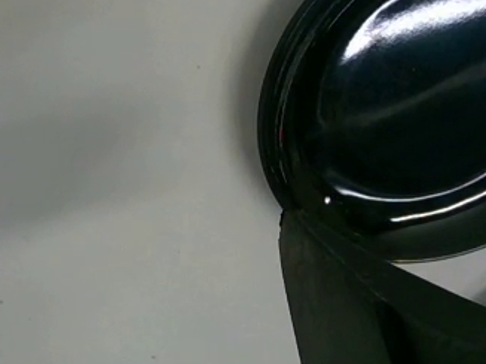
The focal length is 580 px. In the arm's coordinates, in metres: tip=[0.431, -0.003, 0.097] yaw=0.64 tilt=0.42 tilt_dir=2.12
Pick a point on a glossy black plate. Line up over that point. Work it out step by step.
Glossy black plate: at (444, 74)
Going straight down, the gripper lands at: (133, 99)
Gap right in the image ≈ 0.119 m
Gap up in the image ≈ 0.010 m
Image right, in the arm's axes = (cos(yaw), sin(yaw)) = (cos(0.64), sin(0.64)) = (0.802, 0.597)
Image up, in the arm's axes = (-sin(yaw), cos(yaw)) = (-0.597, 0.802)
Move = gap right × image right + gap up × image up = 0.119 × (0.802, 0.597) + 0.010 × (-0.597, 0.802) = (0.089, 0.079) m
Goal = tip + move = (0.431, -0.003) + (0.089, 0.079) = (0.520, 0.076) m
Distance to move = √(0.089² + 0.079²) = 0.119 m
Already lined up (within 0.02 m)? 0.119 ≥ 0.02, so no
